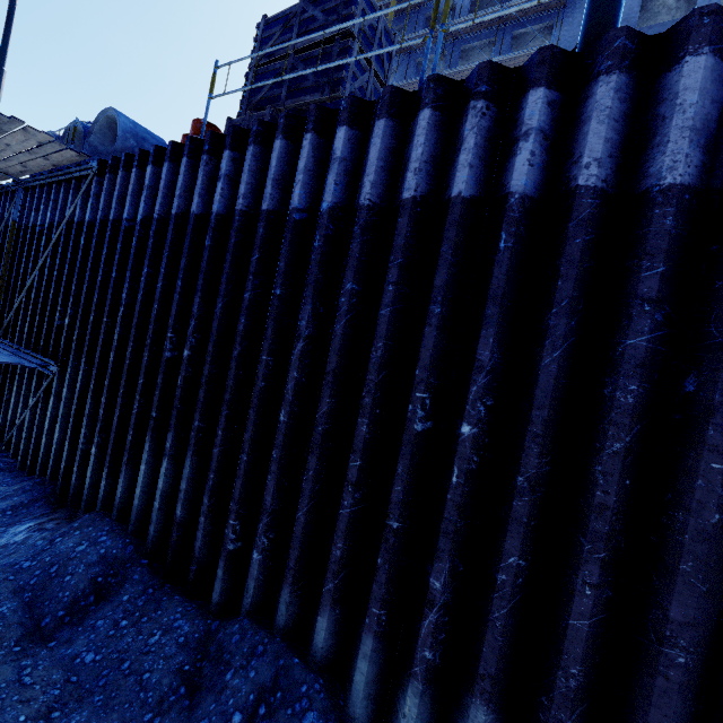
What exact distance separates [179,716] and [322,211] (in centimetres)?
517

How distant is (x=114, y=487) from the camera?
5887mm

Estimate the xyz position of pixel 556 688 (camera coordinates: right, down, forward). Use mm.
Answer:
(1370, 2299, 2541)

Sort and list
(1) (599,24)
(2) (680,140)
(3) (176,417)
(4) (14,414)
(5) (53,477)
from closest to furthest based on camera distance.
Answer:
(2) (680,140) < (1) (599,24) < (3) (176,417) < (5) (53,477) < (4) (14,414)

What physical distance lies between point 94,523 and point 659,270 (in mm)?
7413

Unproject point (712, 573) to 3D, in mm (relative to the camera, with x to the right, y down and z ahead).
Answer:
(2174, 1313, 2240)

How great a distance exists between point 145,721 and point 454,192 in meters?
5.59

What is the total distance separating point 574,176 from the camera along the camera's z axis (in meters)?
2.83

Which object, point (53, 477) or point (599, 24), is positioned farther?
point (53, 477)

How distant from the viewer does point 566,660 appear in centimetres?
253

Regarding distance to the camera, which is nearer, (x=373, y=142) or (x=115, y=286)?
(x=373, y=142)

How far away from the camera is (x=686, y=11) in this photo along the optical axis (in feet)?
79.5

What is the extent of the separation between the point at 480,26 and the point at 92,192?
3423cm

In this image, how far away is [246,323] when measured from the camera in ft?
14.9

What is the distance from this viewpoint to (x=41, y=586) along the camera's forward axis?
458 centimetres

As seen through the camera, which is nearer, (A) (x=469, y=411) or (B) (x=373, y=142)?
(A) (x=469, y=411)

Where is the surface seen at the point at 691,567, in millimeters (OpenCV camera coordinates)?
(2055, 1282, 2248)

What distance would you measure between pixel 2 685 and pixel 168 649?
148cm

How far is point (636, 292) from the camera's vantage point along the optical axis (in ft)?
8.30

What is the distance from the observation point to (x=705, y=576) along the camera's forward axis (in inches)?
87.8

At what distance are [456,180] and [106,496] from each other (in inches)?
268

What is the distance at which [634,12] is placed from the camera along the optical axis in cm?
2348

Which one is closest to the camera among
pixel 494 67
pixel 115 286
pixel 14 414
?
pixel 494 67
